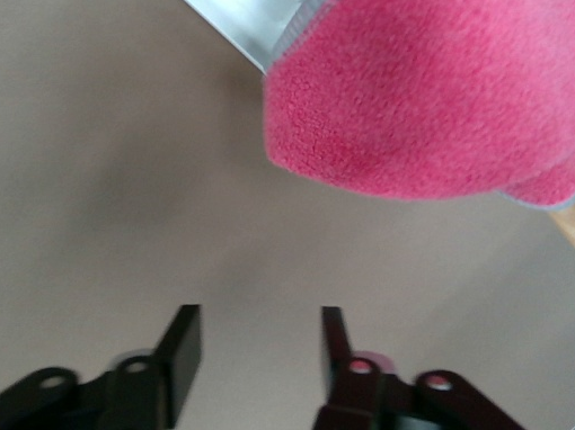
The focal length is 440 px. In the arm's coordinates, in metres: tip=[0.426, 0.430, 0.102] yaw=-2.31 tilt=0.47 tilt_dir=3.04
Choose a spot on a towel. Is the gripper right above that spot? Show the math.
Towel: at (447, 64)
Spot straight below the gripper: (219, 199)
Gap right in the picture ≈ 0.052 m
Gap up in the picture ≈ 0.100 m
Picture right, in the arm's axes = (cos(yaw), sin(yaw)) = (cos(-2.31), sin(-2.31)) = (-0.674, -0.739)
Picture up, in the arm's axes = (-sin(yaw), cos(yaw)) = (0.739, -0.674)
Move = gap right × picture right + gap up × picture up = 0.052 × (-0.674, -0.739) + 0.100 × (0.739, -0.674) = (0.039, -0.106) m
New position = tip + move = (0.426, 0.430) + (0.039, -0.106) = (0.465, 0.324) m
Length of the move = √(0.039² + (-0.106)²) = 0.113 m
Lined up (within 0.02 m)? 0.113 ≥ 0.02, so no
